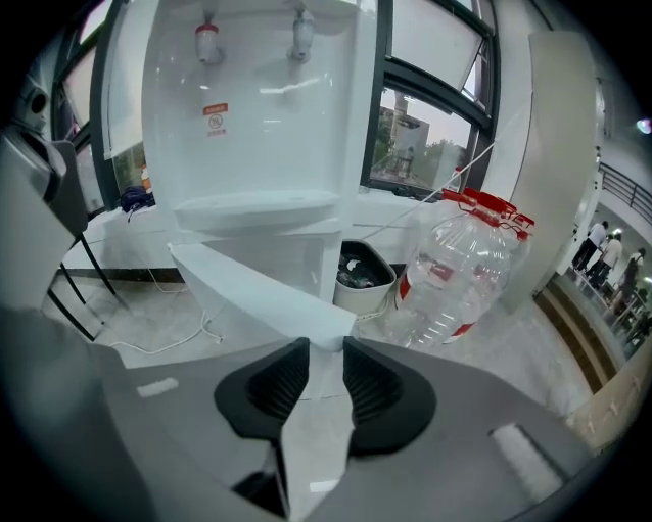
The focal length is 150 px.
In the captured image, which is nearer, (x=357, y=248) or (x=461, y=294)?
(x=461, y=294)

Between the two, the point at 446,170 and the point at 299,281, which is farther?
the point at 446,170

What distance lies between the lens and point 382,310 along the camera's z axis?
0.484 meters

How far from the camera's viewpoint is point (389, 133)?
2.423 ft

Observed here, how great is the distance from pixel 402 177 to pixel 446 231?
83.5 centimetres

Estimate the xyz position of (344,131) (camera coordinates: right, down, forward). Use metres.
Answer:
(0.025, -0.168, 0.164)

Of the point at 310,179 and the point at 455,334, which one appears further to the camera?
the point at 455,334

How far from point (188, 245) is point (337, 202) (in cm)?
22.8

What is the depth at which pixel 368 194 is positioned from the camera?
615mm

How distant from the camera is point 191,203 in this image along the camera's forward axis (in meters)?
0.159

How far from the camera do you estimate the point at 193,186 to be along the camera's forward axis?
6.47 inches

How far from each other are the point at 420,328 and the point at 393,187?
2.419 ft

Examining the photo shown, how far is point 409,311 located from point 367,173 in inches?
26.86

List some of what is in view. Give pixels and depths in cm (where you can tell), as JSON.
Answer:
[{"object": "small white bin", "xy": [363, 275], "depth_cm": 53.7}, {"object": "water dispenser", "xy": [253, 113]}, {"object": "cabinet door", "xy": [266, 296]}, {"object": "red tap", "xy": [206, 42]}]

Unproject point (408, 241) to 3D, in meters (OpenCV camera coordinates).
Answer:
(0.371, -0.088, 0.644)

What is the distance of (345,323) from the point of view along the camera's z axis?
11.9 centimetres

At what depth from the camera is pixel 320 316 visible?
0.122 meters

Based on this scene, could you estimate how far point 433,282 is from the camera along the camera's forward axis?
1.045 feet
